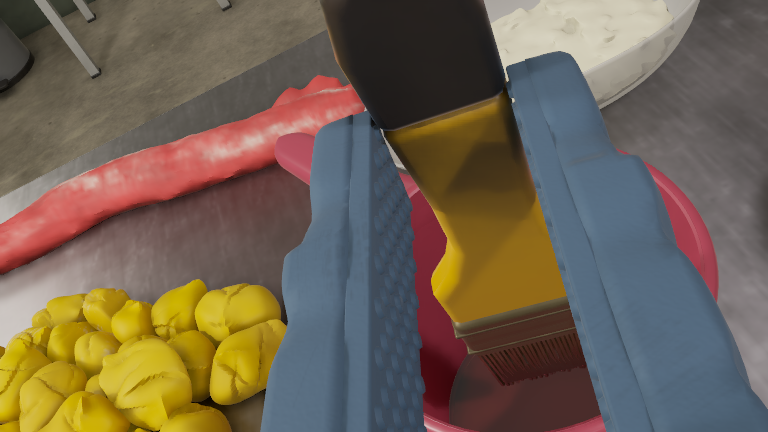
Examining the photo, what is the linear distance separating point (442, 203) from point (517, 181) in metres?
0.016

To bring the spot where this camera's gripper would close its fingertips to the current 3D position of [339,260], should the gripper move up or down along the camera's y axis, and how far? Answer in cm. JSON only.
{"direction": "down", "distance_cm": 1.8}

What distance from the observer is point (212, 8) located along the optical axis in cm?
252.2

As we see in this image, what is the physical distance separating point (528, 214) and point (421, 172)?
32mm

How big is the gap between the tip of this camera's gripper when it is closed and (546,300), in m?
0.083

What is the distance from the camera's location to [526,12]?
1.700 feet

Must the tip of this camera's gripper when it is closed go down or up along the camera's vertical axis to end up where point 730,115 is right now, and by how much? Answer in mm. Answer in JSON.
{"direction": "up", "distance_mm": 48}

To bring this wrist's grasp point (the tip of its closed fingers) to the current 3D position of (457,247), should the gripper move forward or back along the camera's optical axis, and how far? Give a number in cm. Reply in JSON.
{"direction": "forward", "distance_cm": 3.0}

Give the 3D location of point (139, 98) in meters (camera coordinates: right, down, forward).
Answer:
(-0.771, -0.371, 2.309)

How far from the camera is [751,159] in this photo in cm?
40.8

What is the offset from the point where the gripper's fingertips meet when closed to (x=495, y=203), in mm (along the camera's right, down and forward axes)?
(21, 9, 15)

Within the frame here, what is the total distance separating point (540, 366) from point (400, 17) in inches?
6.92

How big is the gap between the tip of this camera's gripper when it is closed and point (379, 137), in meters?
0.010

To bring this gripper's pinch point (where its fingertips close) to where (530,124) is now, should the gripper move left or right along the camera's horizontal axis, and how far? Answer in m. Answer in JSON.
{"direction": "right", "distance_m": 0.020}

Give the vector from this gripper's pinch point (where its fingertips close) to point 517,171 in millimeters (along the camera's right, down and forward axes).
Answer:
(24, 3, 6)

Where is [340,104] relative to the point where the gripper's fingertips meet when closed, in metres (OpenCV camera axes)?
(-0.033, -0.068, 0.384)

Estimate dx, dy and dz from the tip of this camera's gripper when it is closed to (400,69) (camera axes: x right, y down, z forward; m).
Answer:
(0.000, -0.011, -0.024)

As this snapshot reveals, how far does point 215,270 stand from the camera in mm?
494

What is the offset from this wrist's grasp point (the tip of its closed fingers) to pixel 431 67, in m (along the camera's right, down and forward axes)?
(0.005, -0.011, -0.023)

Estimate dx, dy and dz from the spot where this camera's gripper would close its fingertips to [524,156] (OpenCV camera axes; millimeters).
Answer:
(25, 0, 5)
